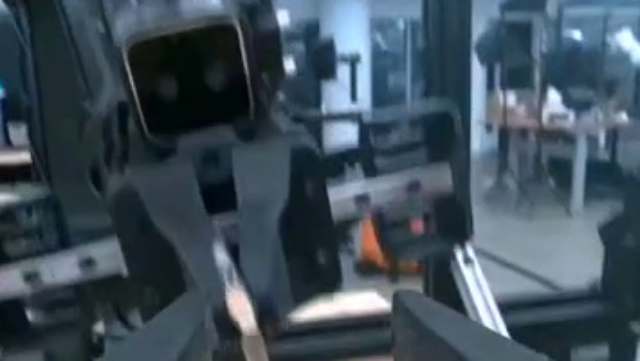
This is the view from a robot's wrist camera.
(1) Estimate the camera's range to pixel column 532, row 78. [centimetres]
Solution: 467.2cm
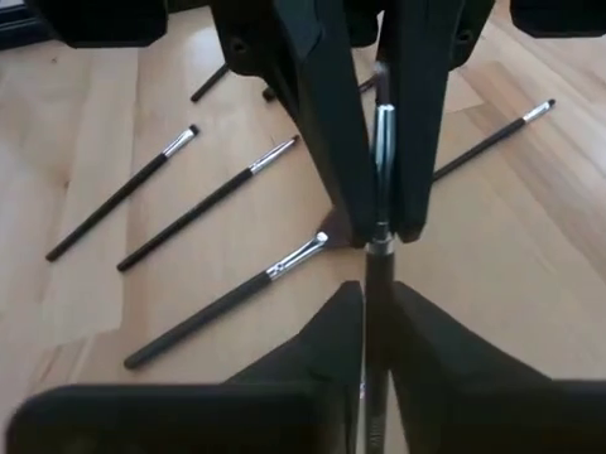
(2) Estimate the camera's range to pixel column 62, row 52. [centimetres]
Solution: 45.9cm
